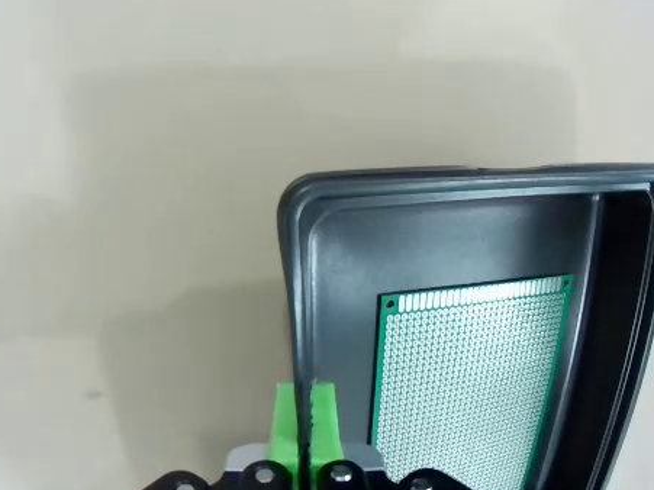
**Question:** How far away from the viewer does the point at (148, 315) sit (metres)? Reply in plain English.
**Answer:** The camera is 0.183 metres from the point at (148, 315).

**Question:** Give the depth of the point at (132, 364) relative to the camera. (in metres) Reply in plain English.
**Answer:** Estimated at 0.185 metres.

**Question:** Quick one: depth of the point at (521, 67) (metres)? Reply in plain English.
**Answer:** 0.206 metres or so.

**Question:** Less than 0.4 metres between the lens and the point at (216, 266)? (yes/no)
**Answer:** yes

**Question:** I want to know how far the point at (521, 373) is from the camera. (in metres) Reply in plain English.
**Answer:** Around 0.170 metres.

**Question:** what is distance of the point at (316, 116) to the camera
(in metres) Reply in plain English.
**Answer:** 0.185 metres or so.

